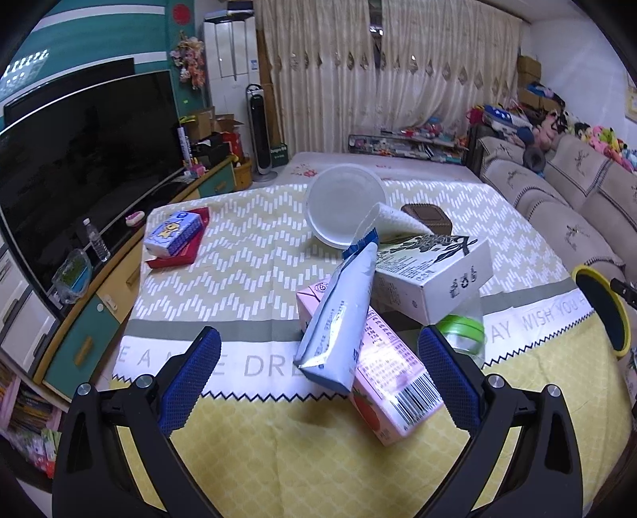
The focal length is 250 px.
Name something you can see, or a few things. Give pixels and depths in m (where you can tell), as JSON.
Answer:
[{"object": "white box", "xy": [434, 275], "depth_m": 0.129}, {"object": "pink carton", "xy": [382, 379], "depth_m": 0.121}, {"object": "dark television screen", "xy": [80, 132]}, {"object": "curtains", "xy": [398, 80], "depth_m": 1.996}, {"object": "pale blue tube", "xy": [339, 315], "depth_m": 0.132}]

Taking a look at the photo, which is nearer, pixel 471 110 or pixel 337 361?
pixel 337 361

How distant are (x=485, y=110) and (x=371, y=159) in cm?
135.0

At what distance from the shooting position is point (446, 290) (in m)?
0.131

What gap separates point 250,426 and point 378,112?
9.589ft

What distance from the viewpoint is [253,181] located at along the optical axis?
2.191 metres

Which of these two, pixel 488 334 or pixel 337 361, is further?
pixel 488 334

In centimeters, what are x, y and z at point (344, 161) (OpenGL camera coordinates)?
(25.2, 92.1, -208.7)

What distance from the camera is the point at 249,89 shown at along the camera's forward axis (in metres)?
1.746

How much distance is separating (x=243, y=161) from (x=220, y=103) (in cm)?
65.2

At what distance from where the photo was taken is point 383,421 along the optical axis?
11.0cm

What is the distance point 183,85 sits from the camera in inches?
59.75

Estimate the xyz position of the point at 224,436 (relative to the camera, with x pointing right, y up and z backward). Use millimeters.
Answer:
(-66, -125, -134)

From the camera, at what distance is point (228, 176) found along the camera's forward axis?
1.848m

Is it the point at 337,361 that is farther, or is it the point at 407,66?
the point at 407,66

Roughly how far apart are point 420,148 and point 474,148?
0.584m

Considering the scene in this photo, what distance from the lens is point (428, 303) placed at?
12.9cm

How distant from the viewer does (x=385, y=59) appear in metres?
1.858
